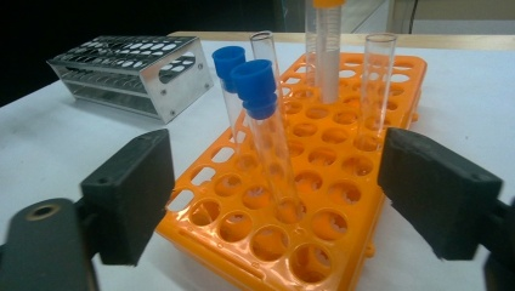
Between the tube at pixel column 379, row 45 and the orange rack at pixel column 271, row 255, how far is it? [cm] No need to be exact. 12 cm
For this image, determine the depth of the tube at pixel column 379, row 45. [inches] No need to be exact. 5 in
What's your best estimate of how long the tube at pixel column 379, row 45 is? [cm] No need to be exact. 7 cm
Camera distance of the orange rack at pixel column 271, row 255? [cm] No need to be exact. 13 cm
